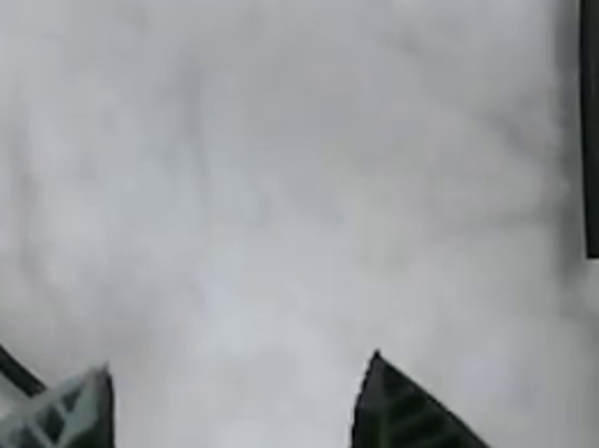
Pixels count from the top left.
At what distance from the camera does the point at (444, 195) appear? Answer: 0.176 m.
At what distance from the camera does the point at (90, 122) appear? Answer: 0.180 m.
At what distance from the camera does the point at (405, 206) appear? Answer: 0.176 m.
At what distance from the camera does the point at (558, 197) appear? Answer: 0.175 m.
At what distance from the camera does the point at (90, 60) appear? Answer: 0.181 m.
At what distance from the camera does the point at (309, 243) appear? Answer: 0.176 m.
